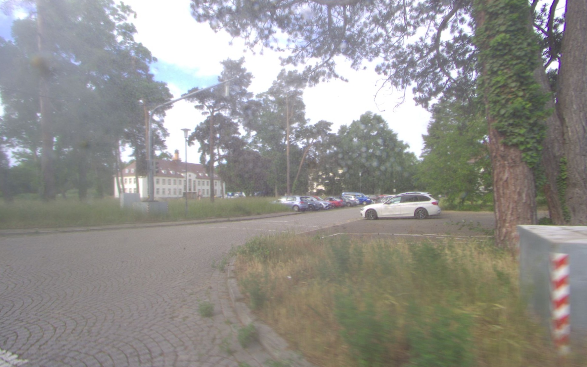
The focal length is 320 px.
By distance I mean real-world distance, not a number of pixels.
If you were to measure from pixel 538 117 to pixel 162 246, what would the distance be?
365 inches

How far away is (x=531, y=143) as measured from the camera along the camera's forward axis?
5508mm

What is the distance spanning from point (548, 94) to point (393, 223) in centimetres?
1166

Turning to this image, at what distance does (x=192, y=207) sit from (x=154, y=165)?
411cm

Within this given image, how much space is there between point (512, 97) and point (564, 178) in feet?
6.21

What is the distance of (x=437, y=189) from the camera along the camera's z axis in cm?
2638

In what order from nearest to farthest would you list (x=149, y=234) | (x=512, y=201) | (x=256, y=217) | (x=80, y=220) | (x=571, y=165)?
(x=512, y=201) < (x=571, y=165) < (x=149, y=234) < (x=80, y=220) < (x=256, y=217)

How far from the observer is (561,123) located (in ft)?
20.5

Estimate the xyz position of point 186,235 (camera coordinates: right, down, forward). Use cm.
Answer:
(-396, 186, 1189)

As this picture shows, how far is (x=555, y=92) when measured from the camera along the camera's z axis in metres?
5.30

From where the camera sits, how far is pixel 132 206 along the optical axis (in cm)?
1810

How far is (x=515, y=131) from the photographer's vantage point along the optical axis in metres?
5.53

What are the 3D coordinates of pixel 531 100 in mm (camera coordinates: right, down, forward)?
(3953, -1333, 5547)

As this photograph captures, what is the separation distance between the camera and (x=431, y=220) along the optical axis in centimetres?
1747

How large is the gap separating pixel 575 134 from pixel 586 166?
0.59 metres

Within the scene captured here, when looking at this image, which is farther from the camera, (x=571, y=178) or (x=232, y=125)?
(x=232, y=125)

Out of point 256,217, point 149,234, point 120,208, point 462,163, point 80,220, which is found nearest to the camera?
point 149,234

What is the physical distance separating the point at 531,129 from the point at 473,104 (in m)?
1.09

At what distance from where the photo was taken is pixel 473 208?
2465 centimetres

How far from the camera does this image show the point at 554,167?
6.19m

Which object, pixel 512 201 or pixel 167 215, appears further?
pixel 167 215

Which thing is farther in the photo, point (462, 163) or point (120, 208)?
point (462, 163)

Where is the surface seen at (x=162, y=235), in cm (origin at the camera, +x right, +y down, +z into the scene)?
(-491, 188, 1199)
